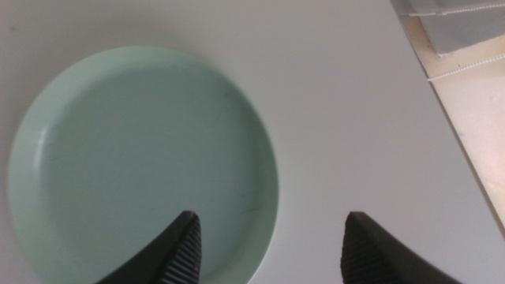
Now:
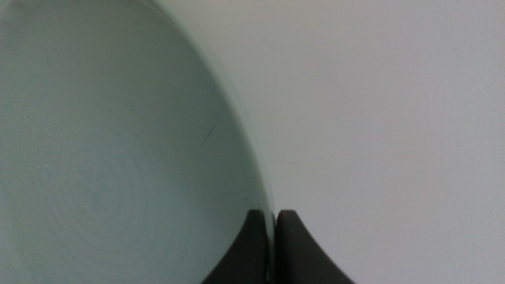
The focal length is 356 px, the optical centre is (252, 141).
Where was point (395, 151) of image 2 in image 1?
[273, 80]
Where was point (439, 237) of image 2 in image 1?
[307, 131]
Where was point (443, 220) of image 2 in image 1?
[306, 119]
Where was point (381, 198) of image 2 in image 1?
[269, 113]
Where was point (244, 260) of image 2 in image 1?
on the gripper
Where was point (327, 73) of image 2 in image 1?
[225, 36]
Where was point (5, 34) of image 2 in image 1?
out of view
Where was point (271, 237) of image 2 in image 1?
on the gripper
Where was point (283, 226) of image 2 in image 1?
on the gripper
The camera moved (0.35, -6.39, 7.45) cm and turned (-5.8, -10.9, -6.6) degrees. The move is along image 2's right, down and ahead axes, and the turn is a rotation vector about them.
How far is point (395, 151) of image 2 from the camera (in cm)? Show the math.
Same point in image 1: (273, 80)
Lens distortion: small
With the camera's turn undone = (273, 80) rotated by (5.8, 10.9, 6.6) degrees = (353, 47)
Parallax in y = 47 - 151 = -104 px
Pixels from centre = 47 - 141 = -94 px
Depth = (focal length · move down - pixels from centre · move ahead) / parallax = (356 · (-6.39) - (-94) · 7.45) / (-104) = (-2274.84 - (-700.3)) / (-104) = -1574.54 / (-104) = 15.1 cm
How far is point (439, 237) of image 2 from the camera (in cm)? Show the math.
Same point in image 1: (307, 131)
Lens distortion: small
With the camera's turn undone = (307, 131) rotated by (5.8, 10.9, 6.6) degrees = (383, 104)
Parallax in y = 104 - 237 = -133 px
Pixels from centre = 104 - 141 = -37 px
Depth = (focal length · move down - pixels from centre · move ahead) / parallax = (356 · (-6.39) - (-37) · 7.45) / (-133) = (-2274.84 - (-275.65)) / (-133) = -1999.19 / (-133) = 15.0 cm
